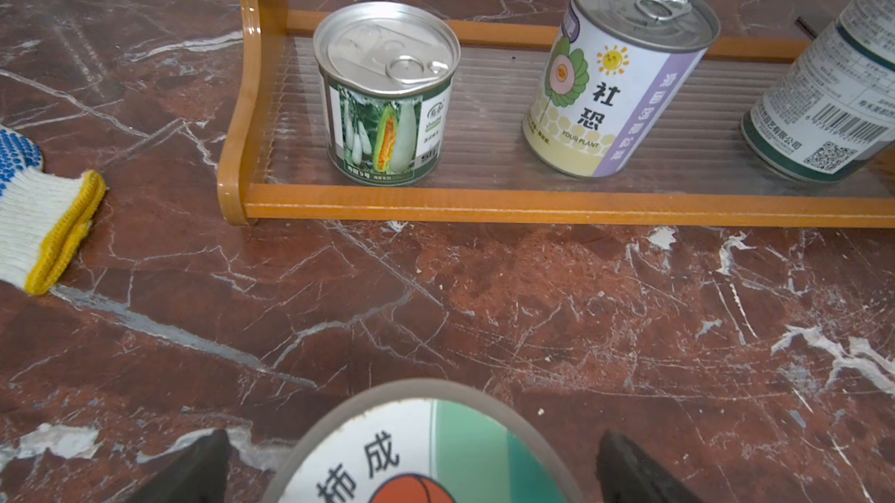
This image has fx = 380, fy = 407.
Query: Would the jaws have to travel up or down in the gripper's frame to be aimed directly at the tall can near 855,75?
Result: Go up.
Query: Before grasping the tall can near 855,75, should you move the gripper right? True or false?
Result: True
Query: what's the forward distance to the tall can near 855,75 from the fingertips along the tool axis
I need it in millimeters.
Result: Around 168 millimeters to go.
